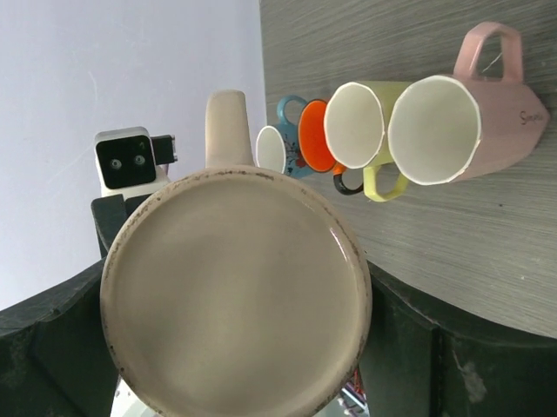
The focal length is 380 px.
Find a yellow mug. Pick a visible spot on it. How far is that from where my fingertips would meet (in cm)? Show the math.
Where the fingertips would meet: pixel (240, 258), depth: about 14.9 cm
Yellow mug: pixel (359, 108), depth: about 36.0 cm
Forward = object depth - fingertip depth = 36.0 - 14.9 = 21.1 cm
Right of the fingertips: about 11.0 cm
Down from the fingertips: about -11.9 cm
Straight-line distance = sqrt(forward^2 + right^2 + down^2) = sqrt(21.1^2 + 11.0^2 + (-11.9)^2) = 26.6 cm
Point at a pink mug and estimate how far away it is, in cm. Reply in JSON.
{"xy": [446, 132], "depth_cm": 31.6}
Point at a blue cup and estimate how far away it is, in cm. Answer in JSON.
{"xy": [279, 158], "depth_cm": 51.1}
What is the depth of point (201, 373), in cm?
10.5
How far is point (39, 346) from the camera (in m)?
0.071
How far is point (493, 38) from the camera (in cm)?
33.6
